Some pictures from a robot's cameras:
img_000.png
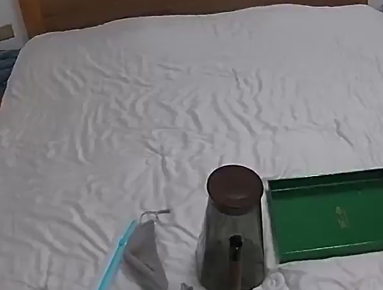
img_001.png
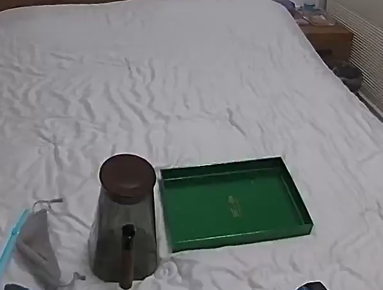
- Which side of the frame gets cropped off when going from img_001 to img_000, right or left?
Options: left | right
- right
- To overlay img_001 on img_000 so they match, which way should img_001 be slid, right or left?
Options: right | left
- right
